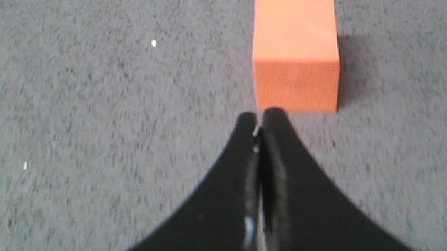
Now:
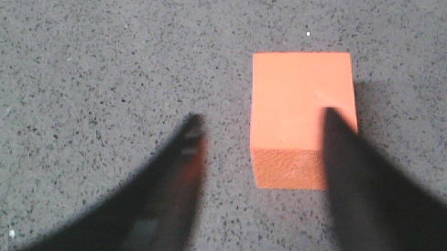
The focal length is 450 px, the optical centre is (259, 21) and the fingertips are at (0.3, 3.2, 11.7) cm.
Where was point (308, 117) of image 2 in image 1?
[300, 40]
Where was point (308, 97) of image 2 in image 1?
[299, 26]
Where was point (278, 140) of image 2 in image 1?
[274, 55]
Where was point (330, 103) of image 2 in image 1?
[317, 31]
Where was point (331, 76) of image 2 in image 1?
[318, 12]
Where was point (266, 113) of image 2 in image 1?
[265, 38]
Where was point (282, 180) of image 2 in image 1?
[279, 98]
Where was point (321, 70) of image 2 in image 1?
[310, 9]
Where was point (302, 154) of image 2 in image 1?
[294, 67]
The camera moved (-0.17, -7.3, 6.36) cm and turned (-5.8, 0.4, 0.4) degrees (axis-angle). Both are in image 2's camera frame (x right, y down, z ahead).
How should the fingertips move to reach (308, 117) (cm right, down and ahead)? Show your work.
Same point in image 1: (300, 40)
Lens distortion: small
Without the rotation = (300, 40) rotated by (5.8, -0.4, -0.4) degrees = (297, -6)
Disparity in y = -6 - 117 = -123 px
Pixels from centre = -6 - 21 = -27 px
Depth = (focal length × move down - pixels from centre × move ahead) / disparity = (450 × (-7.3) - (-27) × 6.36) / (-123) = (-3285 - (-171.72)) / (-123) = -3113.28 / (-123) = 25.3 cm
Right of the camera = (x - centre x) × depth / focal length = (308 - 259) × 25.3 / 450 = 2.8 cm
Down from the camera = (y - centre y) × depth / focal length = (117 - 21) × 25.3 / 450 = 5.4 cm
Offset = (right, down, depth) - fingertips = (2.8, 5.4, 25.3) - (0.3, 3.2, 11.7) = (2.5, 2.2, 13.6) cm
Between the fingers? no
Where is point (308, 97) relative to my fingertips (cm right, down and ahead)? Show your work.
Same point in image 1: (299, 26)
Lens distortion: small
Without the rotation = (299, 26) rotated by (5.8, -0.4, -0.4) degrees = (296, -20)
Disparity in y = -20 - 97 = -117 px
Pixels from centre = -20 - 21 = -41 px
Depth = (focal length × move down - pixels from centre × move ahead) / disparity = (450 × (-7.3) - (-41) × 6.36) / (-117) = (-3285 - (-260.76)) / (-117) = -3024.24 / (-117) = 25.8 cm
Right of the camera = (x - centre x) × depth / focal length = (308 - 259) × 25.8 / 450 = 2.8 cm
Down from the camera = (y - centre y) × depth / focal length = (97 - 21) × 25.8 / 450 = 4.4 cm
Offset = (right, down, depth) - fingertips = (2.8, 4.4, 25.8) - (0.3, 3.2, 11.7) = (2.5, 1.2, 14.1) cm
Between the fingers? no
